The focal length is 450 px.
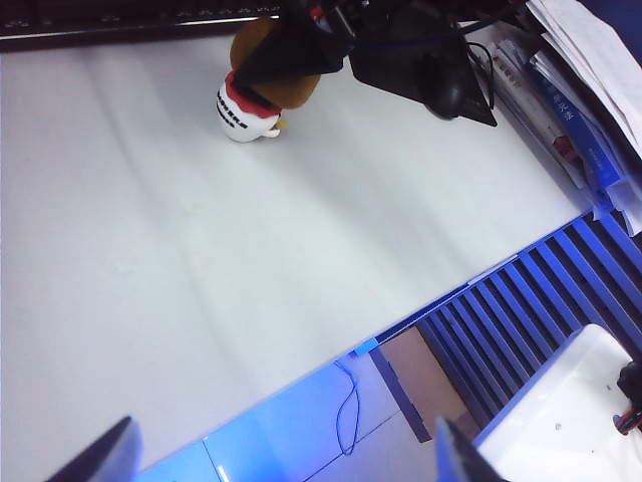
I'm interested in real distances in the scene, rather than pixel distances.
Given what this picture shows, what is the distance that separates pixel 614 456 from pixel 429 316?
975 millimetres

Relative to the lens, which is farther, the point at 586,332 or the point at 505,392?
the point at 505,392

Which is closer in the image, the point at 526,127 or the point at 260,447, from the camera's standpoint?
the point at 526,127

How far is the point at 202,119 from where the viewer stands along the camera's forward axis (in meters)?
0.399

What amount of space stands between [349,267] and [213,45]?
0.871 feet

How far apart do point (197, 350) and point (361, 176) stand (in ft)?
0.826

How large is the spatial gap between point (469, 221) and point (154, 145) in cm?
34.1

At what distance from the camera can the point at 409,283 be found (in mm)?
418

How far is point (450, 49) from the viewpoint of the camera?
0.723m

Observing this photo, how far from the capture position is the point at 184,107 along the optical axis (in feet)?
1.300

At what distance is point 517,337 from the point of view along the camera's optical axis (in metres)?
1.168

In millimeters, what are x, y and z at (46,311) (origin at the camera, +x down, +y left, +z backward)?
(40, 161, -261)

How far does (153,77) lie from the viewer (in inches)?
15.62

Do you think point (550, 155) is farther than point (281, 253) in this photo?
Yes

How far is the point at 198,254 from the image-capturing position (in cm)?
32.7

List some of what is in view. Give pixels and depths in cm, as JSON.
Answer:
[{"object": "doll", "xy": [241, 111], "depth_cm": 36.9}]

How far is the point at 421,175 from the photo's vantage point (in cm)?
52.0

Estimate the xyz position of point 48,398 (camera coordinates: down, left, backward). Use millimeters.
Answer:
(82, 148, -240)
